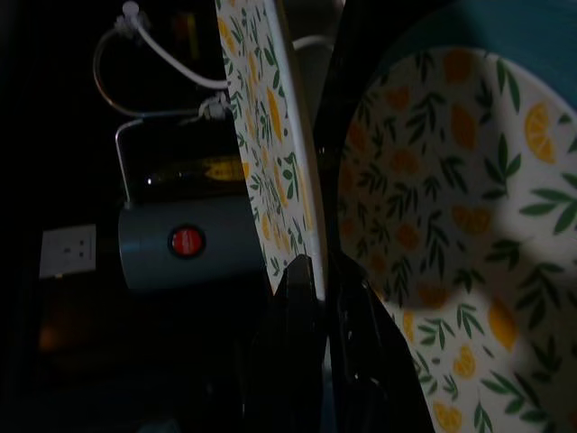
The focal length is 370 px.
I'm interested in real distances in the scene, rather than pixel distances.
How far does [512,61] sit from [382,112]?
0.08 metres

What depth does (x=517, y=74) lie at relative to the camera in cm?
11.1

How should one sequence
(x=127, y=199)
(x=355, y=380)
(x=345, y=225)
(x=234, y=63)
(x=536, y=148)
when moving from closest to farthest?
1. (x=355, y=380)
2. (x=536, y=148)
3. (x=234, y=63)
4. (x=345, y=225)
5. (x=127, y=199)

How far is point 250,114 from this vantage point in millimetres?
179

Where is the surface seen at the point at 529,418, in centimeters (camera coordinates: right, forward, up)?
(8.4, 12.8, -7.1)

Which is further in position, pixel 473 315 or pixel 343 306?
pixel 473 315

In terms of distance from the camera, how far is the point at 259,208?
0.694ft

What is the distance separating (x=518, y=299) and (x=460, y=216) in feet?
0.12

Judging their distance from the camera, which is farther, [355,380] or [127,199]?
[127,199]

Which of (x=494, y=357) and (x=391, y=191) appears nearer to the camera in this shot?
(x=494, y=357)

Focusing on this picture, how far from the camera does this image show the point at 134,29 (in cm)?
62.9

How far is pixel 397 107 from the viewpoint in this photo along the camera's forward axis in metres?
0.18

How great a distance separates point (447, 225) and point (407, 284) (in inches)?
1.86

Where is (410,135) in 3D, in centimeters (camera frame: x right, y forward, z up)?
(5.6, 17.1, 3.7)

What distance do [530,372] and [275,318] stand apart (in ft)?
0.33

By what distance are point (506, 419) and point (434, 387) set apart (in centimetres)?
4.3

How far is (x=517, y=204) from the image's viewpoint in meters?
0.12

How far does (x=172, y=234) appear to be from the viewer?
18.30 inches

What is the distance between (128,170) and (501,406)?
0.46 meters

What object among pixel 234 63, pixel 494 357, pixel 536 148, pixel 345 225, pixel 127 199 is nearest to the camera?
pixel 536 148

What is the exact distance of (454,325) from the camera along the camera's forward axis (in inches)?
6.29

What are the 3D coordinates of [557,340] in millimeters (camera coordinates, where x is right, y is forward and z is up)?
(83, 114, -39)

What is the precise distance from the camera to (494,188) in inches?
5.03
